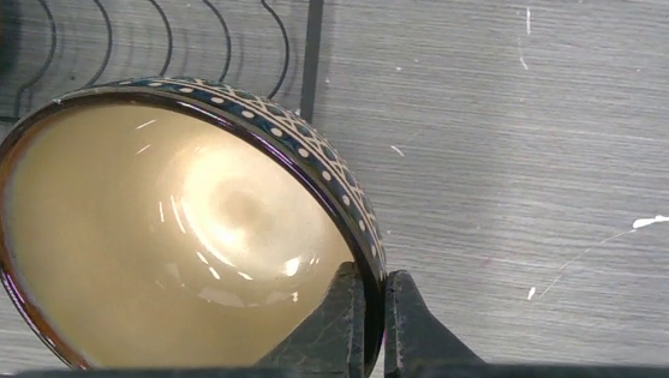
The dish rack at pixel (x=316, y=19) has a depth from the camera of 33.1 cm.
The camera's distance to point (x=605, y=237) comes out to 31.0 cm.
The brown bowl at pixel (x=175, y=238) sits 18.0 cm from the camera.
The vector from point (x=70, y=243) to the dish rack at pixel (x=316, y=19) has a length of 21.7 cm.
The camera sees point (x=436, y=117) at a depth of 32.3 cm.
In terms of distance to the camera, between point (x=591, y=204) and point (x=95, y=159) the larger belongs to point (x=591, y=204).
